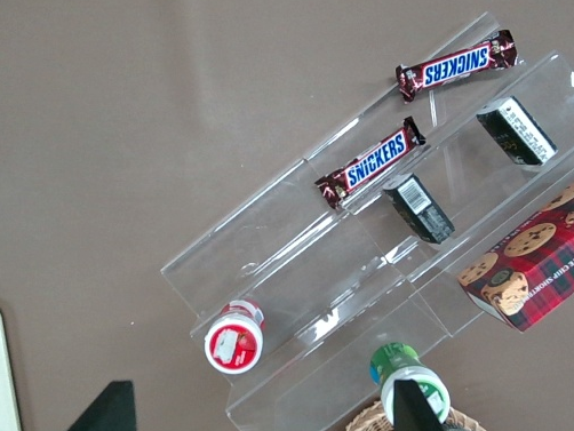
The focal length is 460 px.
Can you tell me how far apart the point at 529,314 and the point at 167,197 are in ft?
1.42

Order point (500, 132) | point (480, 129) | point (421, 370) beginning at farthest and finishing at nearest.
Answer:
point (480, 129)
point (500, 132)
point (421, 370)

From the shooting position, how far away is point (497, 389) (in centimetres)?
60.1

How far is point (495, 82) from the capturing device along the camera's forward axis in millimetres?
572

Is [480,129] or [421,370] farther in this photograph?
[480,129]

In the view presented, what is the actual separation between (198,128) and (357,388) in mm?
372

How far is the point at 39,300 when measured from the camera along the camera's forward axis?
23.60 inches

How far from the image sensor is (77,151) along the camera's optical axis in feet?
1.94

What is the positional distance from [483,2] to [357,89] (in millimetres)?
191

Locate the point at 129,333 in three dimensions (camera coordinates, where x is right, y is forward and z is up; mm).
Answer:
(-207, 600, -156)

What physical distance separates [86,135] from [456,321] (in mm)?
501

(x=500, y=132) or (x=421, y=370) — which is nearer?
(x=421, y=370)

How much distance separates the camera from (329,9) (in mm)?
581

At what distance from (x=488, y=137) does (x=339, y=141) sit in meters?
0.19

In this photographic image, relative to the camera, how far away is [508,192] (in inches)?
22.77

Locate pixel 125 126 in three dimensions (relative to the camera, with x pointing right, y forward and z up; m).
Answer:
(-0.206, 0.589, 0.114)

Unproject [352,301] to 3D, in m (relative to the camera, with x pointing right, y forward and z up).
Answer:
(0.083, 0.565, -0.108)

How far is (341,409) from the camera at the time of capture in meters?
0.51

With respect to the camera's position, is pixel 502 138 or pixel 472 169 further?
pixel 472 169

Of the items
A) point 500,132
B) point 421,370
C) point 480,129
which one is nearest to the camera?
point 421,370

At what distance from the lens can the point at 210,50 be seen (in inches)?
23.01

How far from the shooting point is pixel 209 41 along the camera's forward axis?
58.4cm

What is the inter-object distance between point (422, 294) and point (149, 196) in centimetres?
35.9
